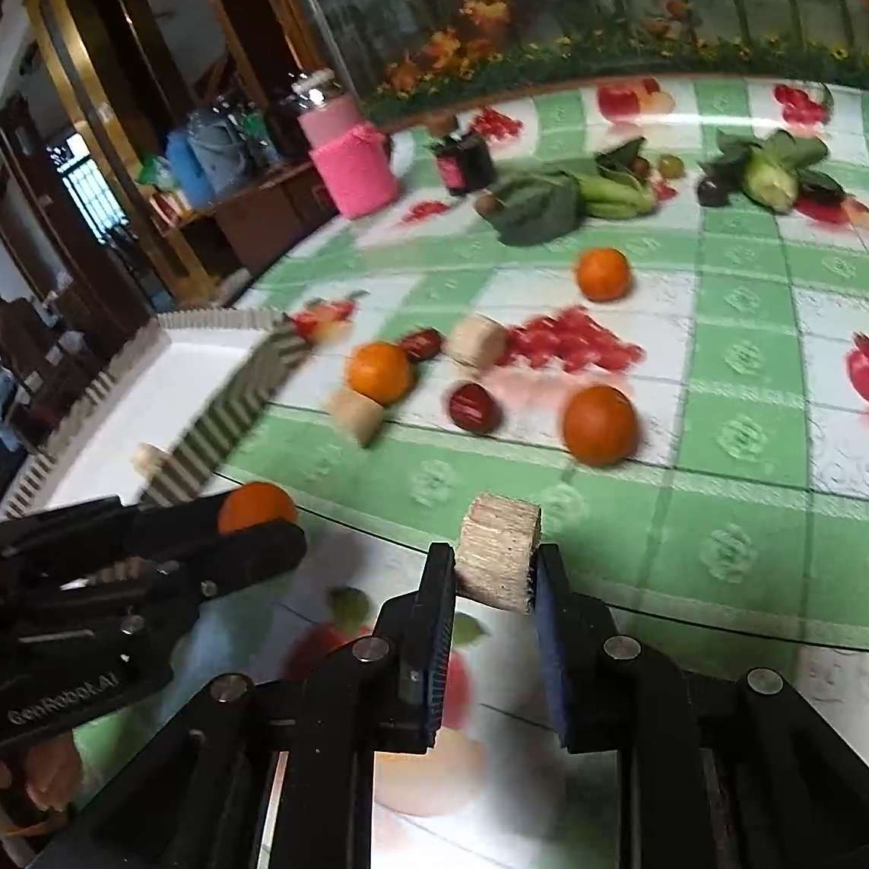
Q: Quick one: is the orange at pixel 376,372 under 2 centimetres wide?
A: no
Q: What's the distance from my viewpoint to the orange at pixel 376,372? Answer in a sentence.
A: The camera is 23.1 centimetres from the orange at pixel 376,372.
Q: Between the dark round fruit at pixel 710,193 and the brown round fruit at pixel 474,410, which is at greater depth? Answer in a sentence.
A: The dark round fruit is further.
